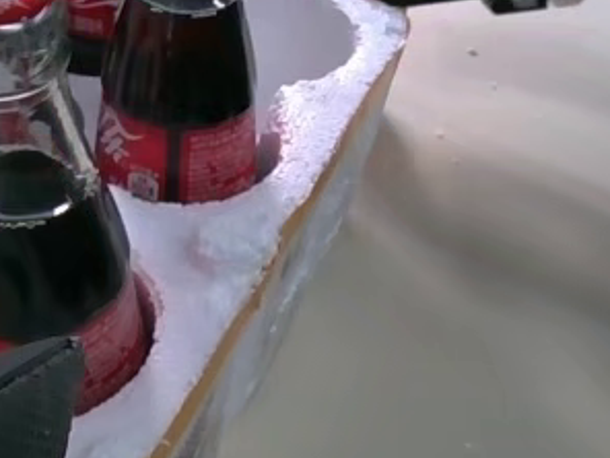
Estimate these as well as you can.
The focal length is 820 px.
Pixel (21,95) and pixel (528,364): which of them is farther from the lens? Tell me briefly.
Answer:
Farther: pixel (528,364)
What's the distance from my viewpoint to pixel (205,273) in meters? Tell me briefly.
Answer:
About 0.220 m.
If you measured from the camera, would pixel (7,157) or pixel (233,104) be closer? Tell me briefly.
Answer:
It's pixel (7,157).
